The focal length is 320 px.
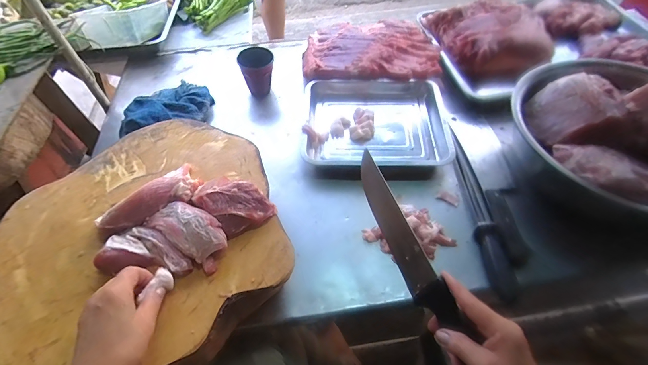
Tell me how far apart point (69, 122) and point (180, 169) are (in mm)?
424

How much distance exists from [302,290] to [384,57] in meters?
0.582

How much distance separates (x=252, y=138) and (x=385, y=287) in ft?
1.387

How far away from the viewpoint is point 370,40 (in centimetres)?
81.8

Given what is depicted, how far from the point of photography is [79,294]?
1.316 ft

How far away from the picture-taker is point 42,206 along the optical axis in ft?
1.574

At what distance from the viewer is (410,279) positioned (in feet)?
1.334

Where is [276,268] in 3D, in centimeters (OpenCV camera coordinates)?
(-6.4, 11.6, 42.9)

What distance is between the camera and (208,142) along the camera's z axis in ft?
1.867

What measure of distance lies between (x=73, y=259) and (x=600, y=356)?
1003 millimetres

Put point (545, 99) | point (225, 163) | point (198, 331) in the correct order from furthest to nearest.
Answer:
point (545, 99), point (225, 163), point (198, 331)

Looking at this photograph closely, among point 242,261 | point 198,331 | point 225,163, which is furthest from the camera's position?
point 225,163

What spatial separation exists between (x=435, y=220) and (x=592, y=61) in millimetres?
498

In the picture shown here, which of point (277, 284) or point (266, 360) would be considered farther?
point (266, 360)

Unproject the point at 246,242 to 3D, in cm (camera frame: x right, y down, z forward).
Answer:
(-11.0, 8.5, 45.2)

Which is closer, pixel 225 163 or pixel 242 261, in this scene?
pixel 242 261

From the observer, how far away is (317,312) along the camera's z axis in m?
0.490

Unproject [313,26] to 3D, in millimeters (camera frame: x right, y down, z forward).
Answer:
(-92, -1303, 2652)

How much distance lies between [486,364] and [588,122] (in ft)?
1.570

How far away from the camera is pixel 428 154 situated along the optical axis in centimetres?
66.5

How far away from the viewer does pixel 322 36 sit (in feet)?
2.776

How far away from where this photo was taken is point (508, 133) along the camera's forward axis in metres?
0.691
